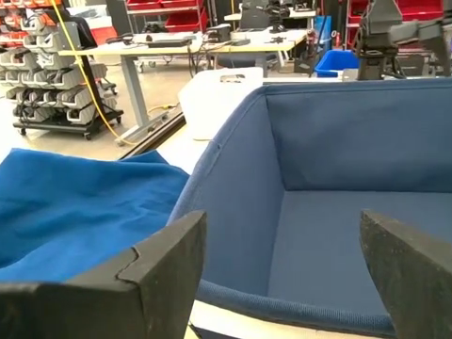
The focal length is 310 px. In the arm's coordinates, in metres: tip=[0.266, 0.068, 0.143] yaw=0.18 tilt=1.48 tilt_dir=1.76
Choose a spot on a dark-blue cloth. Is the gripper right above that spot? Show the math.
Dark-blue cloth: at (70, 208)
Spot straight below the gripper: (292, 307)
Gap right in the image ≈ -0.193 m
Gap up in the image ≈ 0.148 m
Image right, in the arm's axes = (cos(yaw), sin(yaw)) = (cos(0.18), sin(0.18)) = (0.984, 0.179)
Image up, in the arm's axes = (-sin(yaw), cos(yaw)) = (-0.179, 0.984)
Move = gap right × image right + gap up × image up = -0.193 × (0.984, 0.179) + 0.148 × (-0.179, 0.984) = (-0.216, 0.111) m
New position = tip + move = (0.266, 0.068) + (-0.216, 0.111) = (0.050, 0.179) m
Length of the move = √((-0.216)² + 0.111²) = 0.243 m
Lined up (within 0.02 m)? 0.243 ≥ 0.02, so no
